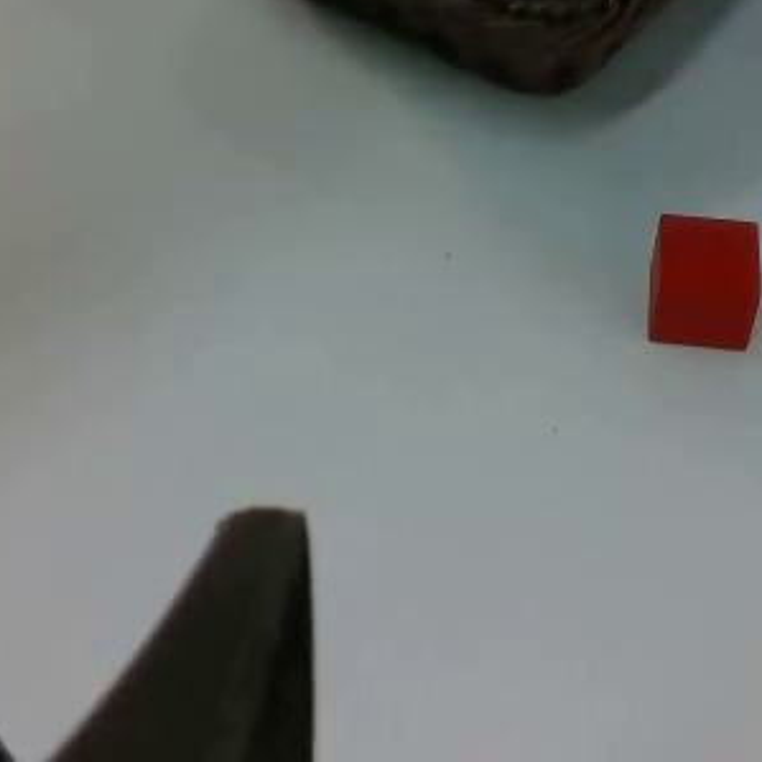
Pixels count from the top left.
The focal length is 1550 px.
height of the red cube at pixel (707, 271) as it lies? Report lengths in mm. It stands 29 mm high.
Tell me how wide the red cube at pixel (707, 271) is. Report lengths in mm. Probably around 31 mm.
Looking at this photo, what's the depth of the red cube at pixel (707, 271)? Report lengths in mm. Estimated at 455 mm.
